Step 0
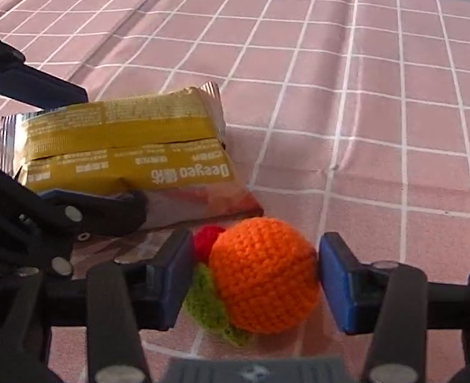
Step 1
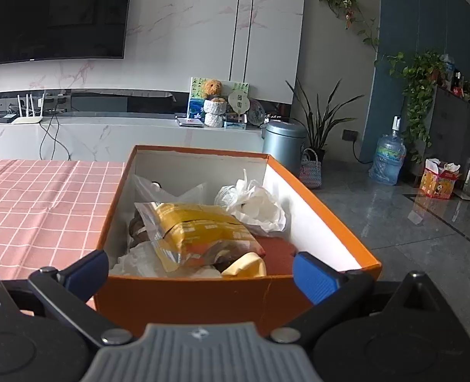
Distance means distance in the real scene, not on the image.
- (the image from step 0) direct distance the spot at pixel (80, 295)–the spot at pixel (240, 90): 22cm.
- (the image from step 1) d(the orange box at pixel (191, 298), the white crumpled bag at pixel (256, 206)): 21cm.
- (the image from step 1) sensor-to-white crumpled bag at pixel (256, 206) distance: 36cm.
